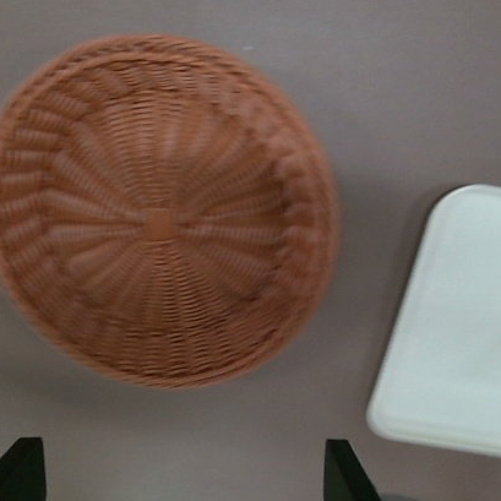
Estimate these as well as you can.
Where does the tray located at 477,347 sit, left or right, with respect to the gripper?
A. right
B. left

A

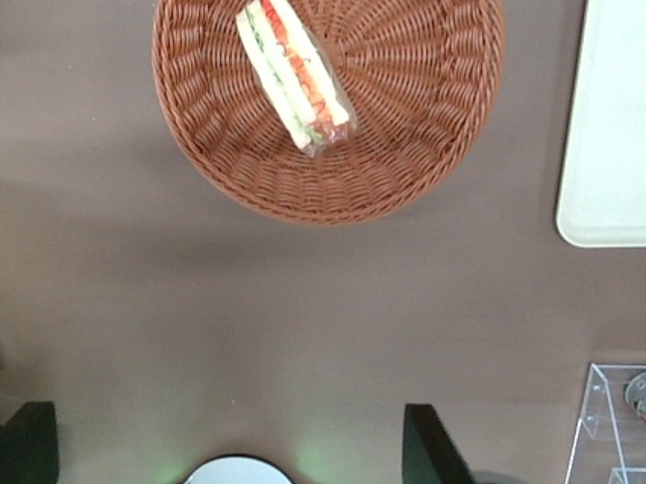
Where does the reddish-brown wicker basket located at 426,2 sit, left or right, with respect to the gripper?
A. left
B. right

B

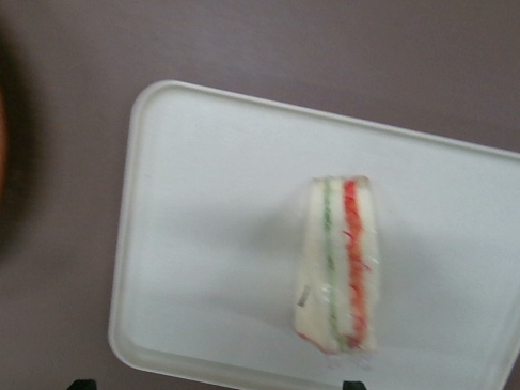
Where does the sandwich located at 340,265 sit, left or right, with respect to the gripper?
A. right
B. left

A

